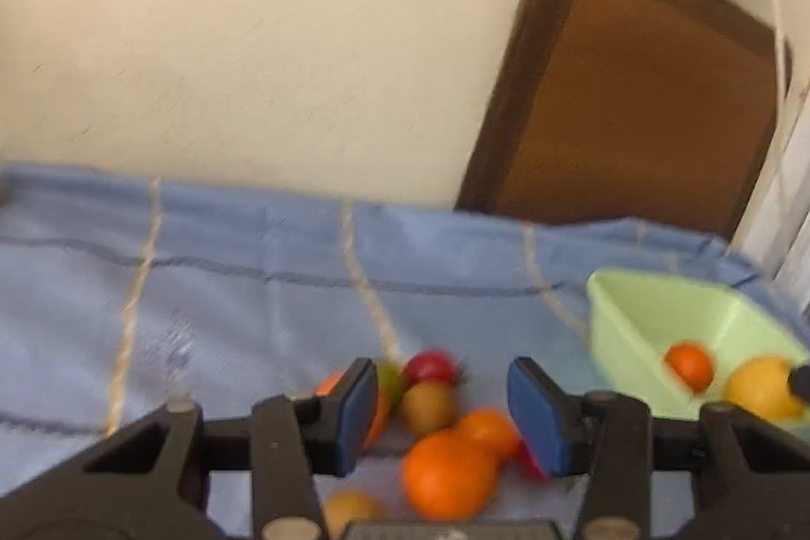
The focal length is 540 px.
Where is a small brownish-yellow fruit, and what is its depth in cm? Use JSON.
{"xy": [427, 410], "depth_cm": 25.1}
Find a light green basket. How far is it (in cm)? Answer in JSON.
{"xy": [629, 334], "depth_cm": 30.8}
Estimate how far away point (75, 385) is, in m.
0.208
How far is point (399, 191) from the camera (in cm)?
47.2
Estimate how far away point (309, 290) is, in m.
0.359
